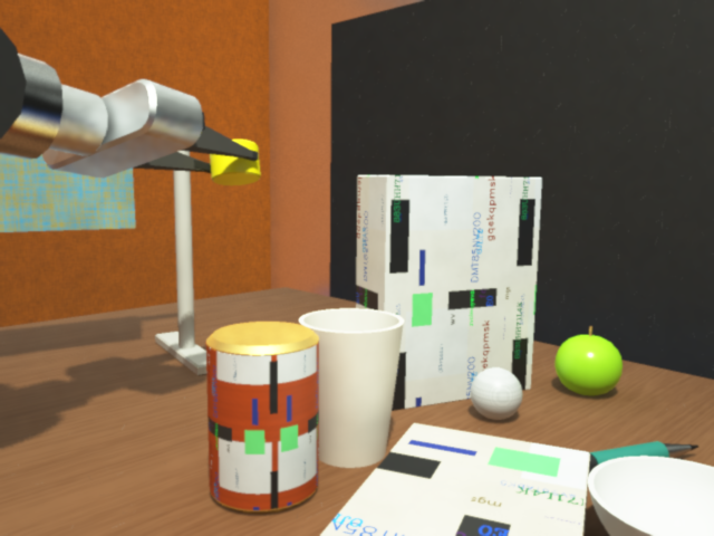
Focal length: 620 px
Prompt: Along the viewing direction, how far away is the cylinder at pixel 235,168? Roughly is fine. Tell me briefly.
Response: 0.55 m, roughly.

Prompt: In this image, which is closer: the can at pixel 262,415 or the cup at pixel 355,382? Tell me briefly.
Response: Going with the can.

Prompt: Check whether the distance from the camera to the ball at pixel 497,393 exceeds 0.4 m. True or false?
Response: True.

Prompt: What's the range from the camera to pixel 675,367? Roughly is fine. Tell me briefly.
Response: Close to 0.82 m.

Prompt: Which lies at a shorter distance from the camera: pixel 331,270 or pixel 251,411? Tell me briefly.
Response: The nearer one is pixel 251,411.

Prompt: Compare the depth of pixel 104,407 and pixel 54,503. Which is farther? Tell me briefly.
Response: Pixel 104,407.

